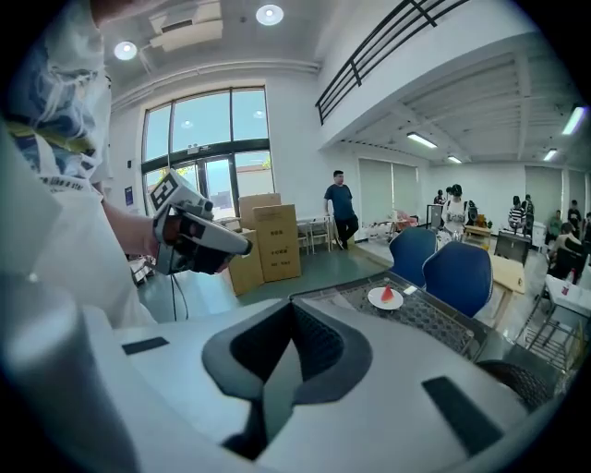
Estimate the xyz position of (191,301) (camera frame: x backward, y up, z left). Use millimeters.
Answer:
(-1588, -967, 1450)

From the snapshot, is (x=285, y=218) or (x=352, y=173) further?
(x=352, y=173)

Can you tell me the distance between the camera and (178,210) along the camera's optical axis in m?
0.171

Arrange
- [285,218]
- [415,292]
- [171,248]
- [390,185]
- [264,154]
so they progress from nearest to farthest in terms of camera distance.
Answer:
[171,248]
[415,292]
[285,218]
[264,154]
[390,185]

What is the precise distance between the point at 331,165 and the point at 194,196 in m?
3.982

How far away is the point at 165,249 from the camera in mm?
168

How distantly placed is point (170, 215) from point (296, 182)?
3539 mm

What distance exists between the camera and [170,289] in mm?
1862

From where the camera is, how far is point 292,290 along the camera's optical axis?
1817 mm

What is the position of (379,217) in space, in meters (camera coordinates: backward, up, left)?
(-4.368, 0.532, -2.938)

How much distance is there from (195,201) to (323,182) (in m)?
3.763

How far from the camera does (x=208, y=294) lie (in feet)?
5.847

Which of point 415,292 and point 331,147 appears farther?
point 331,147

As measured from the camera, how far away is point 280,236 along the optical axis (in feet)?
6.510

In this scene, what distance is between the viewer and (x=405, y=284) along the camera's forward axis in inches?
24.06

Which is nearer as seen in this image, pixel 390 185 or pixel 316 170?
pixel 316 170

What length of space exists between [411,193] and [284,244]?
5854mm

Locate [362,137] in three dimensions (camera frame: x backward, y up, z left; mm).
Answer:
(-3095, 2564, -1811)

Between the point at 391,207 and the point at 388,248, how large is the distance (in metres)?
2.058

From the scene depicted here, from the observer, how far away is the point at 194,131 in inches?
106.35

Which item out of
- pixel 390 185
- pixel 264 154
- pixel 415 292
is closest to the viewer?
pixel 415 292

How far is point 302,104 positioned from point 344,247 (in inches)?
155.27

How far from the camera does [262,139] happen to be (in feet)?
10.558
